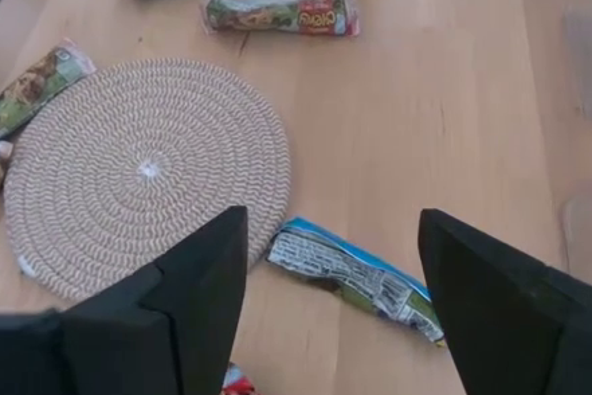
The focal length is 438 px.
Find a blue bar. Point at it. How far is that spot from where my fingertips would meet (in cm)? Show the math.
Where the fingertips would meet: pixel (335, 236), depth: about 10.9 cm
Blue bar: pixel (355, 273), depth: about 25.8 cm
Ahead = object depth - fingertip depth = 25.8 - 10.9 = 14.9 cm
Right of the fingertips: about 2.6 cm
Down from the fingertips: about 4.7 cm
Straight-line distance = sqrt(ahead^2 + right^2 + down^2) = sqrt(14.9^2 + 2.6^2 + 4.7^2) = 15.8 cm
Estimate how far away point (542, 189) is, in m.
0.307
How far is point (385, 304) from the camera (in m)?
0.253
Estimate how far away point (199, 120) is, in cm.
32.4
